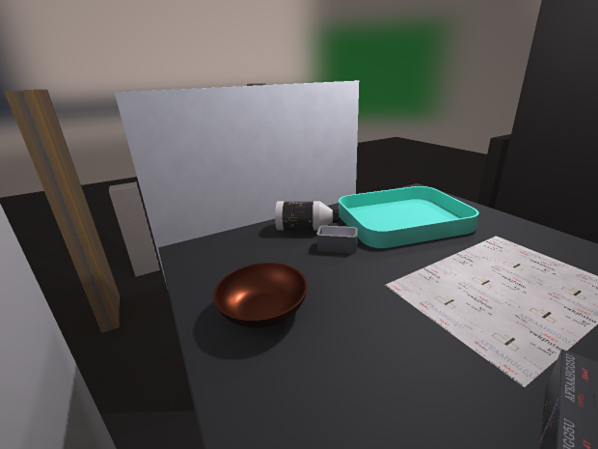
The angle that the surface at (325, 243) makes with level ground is 90 degrees.
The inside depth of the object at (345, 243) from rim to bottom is 1.2 inches.
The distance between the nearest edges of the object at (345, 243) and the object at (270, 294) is 4.6 inches.
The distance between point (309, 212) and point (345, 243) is 4.3 inches.
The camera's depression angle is 26 degrees.
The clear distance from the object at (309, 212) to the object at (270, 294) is 6.4 inches.
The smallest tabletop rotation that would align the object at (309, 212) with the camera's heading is 83 degrees.
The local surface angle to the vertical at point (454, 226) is 0 degrees.
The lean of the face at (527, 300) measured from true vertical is 90 degrees.
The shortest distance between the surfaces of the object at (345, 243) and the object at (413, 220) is 0.5 inches.
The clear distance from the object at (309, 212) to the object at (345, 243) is 0.9 inches.
